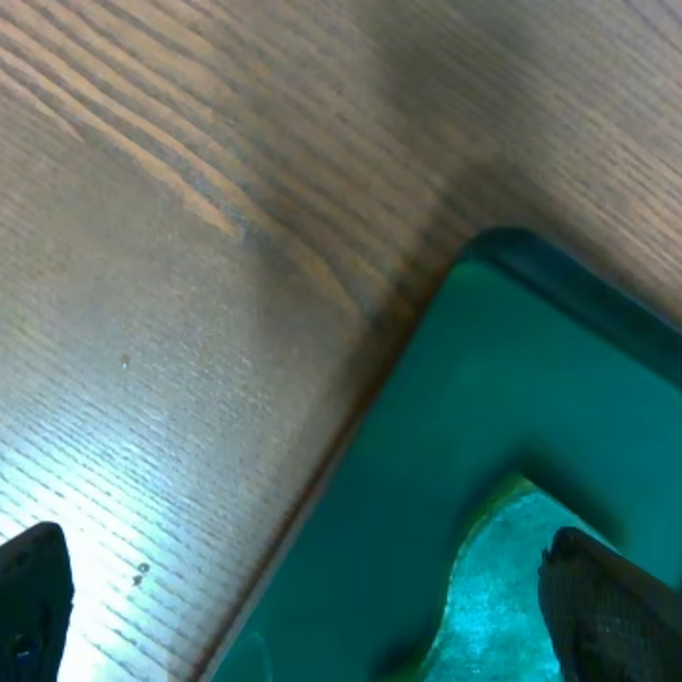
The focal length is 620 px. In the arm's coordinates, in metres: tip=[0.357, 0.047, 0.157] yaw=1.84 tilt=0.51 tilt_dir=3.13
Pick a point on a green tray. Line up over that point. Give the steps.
Green tray: at (307, 557)
Spot straight below the gripper: (244, 436)
Offset right in the picture: about 0.028 m
Offset up in the picture: about -0.051 m
Picture right, in the arm's axes = (cos(yaw), sin(yaw)) = (cos(1.84), sin(1.84)) = (-0.266, 0.964)
Picture up, in the arm's axes = (-sin(yaw), cos(yaw)) = (-0.964, -0.266)
Move = offset right * picture right + offset up * picture up = 0.028 * (-0.266, 0.964) + (-0.051) * (-0.964, -0.266) = (0.042, 0.041) m
Goal = tip + move = (0.357, 0.047) + (0.042, 0.041) = (0.399, 0.088) m
Distance to move = sqrt(0.042^2 + 0.041^2) = 0.059 m
Lined up before the move (within 0.02 m)? 0.059 >= 0.02, so no
